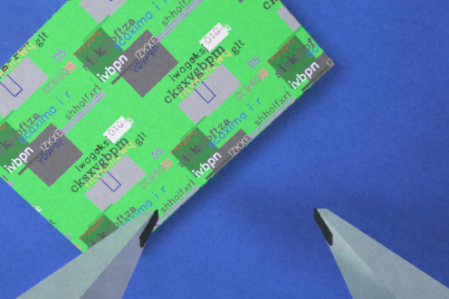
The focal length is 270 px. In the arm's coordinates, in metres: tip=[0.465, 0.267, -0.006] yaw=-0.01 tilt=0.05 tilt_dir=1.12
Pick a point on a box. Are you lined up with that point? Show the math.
Box: at (142, 81)
Where the gripper would land: (234, 174)
Error right in the image ≈ -0.053 m
Error up in the image ≈ 0.066 m
Image right, in the arm's axes = (cos(yaw), sin(yaw)) = (cos(-0.01), sin(-0.01)) = (1.000, -0.010)
Image up, in the arm's axes = (-sin(yaw), cos(yaw)) = (0.010, 1.000)
Move = error right * image right + error up * image up = -0.053 * (1.000, -0.010) + 0.066 * (0.010, 1.000) = (-0.052, 0.067) m
New position = tip + move = (0.465, 0.267) + (-0.052, 0.067) = (0.413, 0.334) m
Length of the move = sqrt((-0.052)^2 + 0.067^2) = 0.085 m
Lined up (within 0.02 m)? 0.085 >= 0.02, so no
